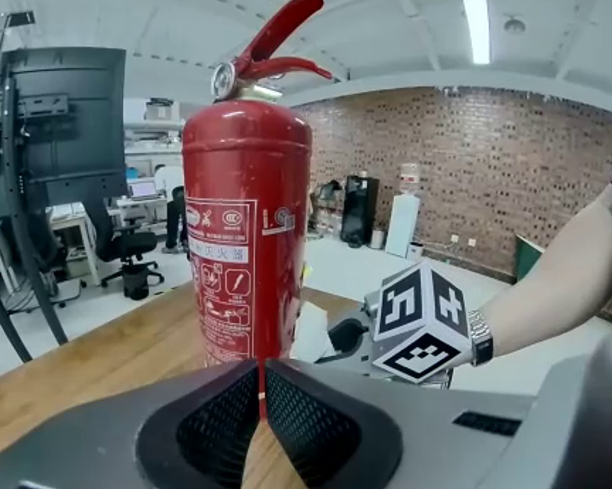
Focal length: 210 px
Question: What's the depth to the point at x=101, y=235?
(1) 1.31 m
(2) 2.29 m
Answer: (1) 1.31 m

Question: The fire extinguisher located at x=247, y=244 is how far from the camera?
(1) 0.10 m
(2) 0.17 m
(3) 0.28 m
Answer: (2) 0.17 m

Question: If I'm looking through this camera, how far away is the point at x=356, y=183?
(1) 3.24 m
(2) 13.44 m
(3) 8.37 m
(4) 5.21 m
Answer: (1) 3.24 m

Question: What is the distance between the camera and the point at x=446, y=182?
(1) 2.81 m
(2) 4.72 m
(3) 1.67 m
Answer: (1) 2.81 m

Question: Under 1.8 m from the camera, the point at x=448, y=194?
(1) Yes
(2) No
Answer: (2) No

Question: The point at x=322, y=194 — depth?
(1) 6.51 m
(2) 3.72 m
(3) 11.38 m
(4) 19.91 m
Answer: (2) 3.72 m

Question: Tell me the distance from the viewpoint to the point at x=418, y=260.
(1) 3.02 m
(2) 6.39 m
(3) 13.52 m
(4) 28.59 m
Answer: (1) 3.02 m

